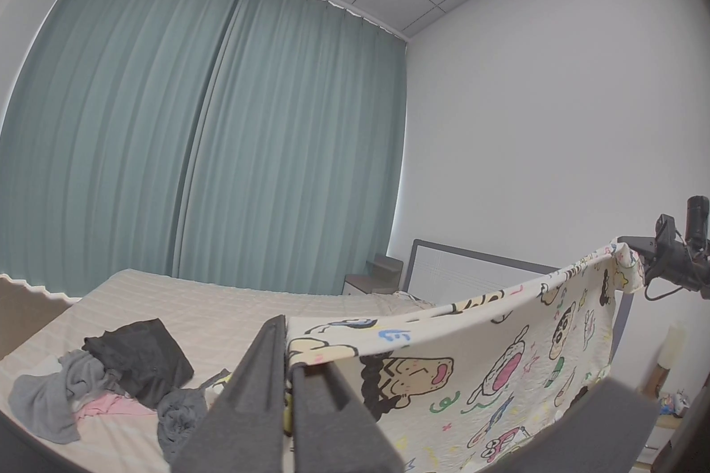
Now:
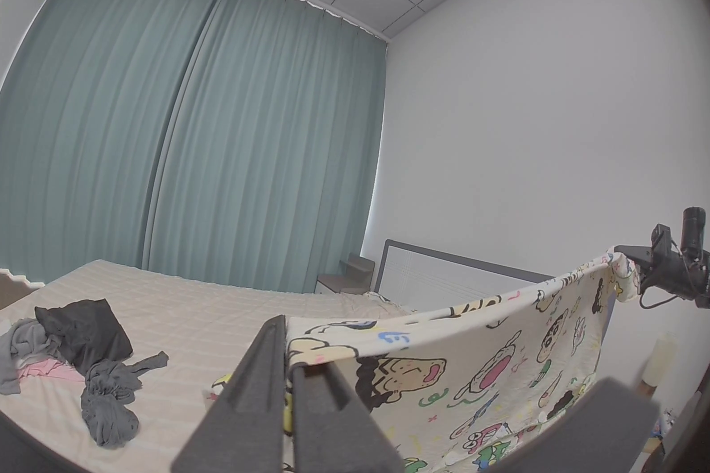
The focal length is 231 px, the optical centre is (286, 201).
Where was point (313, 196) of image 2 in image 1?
[342, 198]
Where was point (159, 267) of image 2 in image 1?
[189, 274]
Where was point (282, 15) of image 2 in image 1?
[305, 14]
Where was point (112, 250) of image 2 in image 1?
[139, 258]
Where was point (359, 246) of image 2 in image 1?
[385, 246]
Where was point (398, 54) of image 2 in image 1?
[419, 53]
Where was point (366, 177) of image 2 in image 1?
[391, 177]
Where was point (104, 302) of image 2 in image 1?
[158, 322]
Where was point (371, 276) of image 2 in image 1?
[400, 275]
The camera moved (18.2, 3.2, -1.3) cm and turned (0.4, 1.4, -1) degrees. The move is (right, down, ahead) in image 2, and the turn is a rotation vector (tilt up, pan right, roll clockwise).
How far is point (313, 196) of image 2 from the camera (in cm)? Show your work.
Same point in image 1: (342, 198)
Lens distortion: small
Without the rotation = (342, 198) rotated by (-0.4, -1.4, 1) degrees = (336, 201)
Disparity in x = 336 − 313 = 23 px
Pixels from centre = 336 − 286 = 50 px
Depth = (focal length × move right − pixels from centre × move ahead) ÷ disparity = (231 × 18.2 − 50 × (-1.3)) ÷ 23 = (4204.2 − (-65)) ÷ 23 = 4269.2 ÷ 23 = 185.6 cm
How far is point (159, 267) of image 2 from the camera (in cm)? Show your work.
Same point in image 1: (189, 274)
Lens distortion: too large to triangulate
Depth by eye ≈ 146.0 cm
